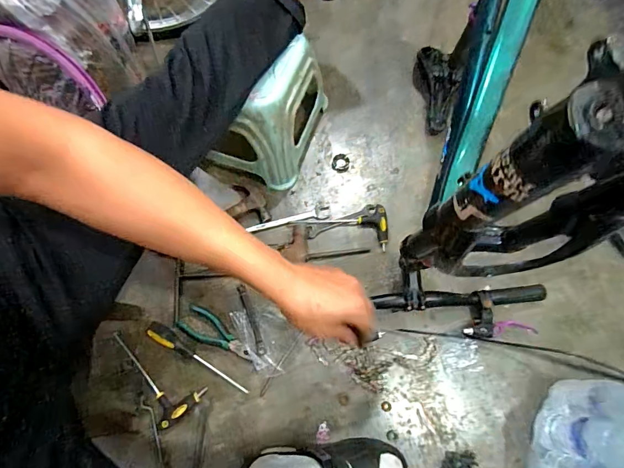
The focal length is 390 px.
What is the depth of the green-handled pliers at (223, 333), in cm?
74.7
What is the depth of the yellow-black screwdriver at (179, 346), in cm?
72.2
